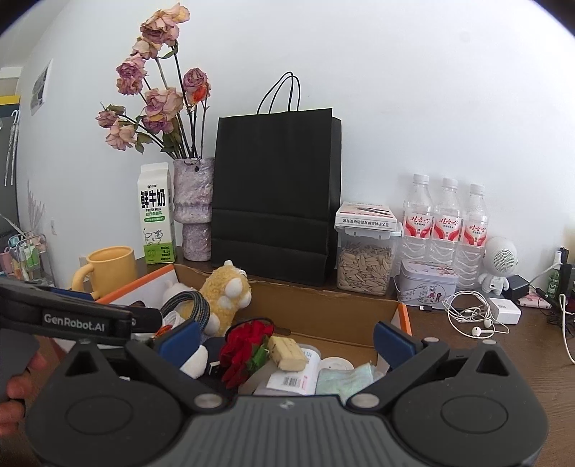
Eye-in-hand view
Q: How long would a straight line from the surface at (84, 185) to the surface at (74, 216) be, in centimeters? Leave out the unit.
A: 20.7
Q: Measured from the camera, is the surface at (74, 216) farther than the surface at (487, 267)?
A: Yes
Q: which one is more distant the surface at (84, 185) or the surface at (291, 151)
A: surface at (84, 185)
Q: camera to the surface at (300, 204) distance pls
(in centimeters) Leave out the unit.
A: 47.7
Q: What is the distance between the camera and the surface at (325, 193), in centimeters? Leave out the unit.
A: 45.1
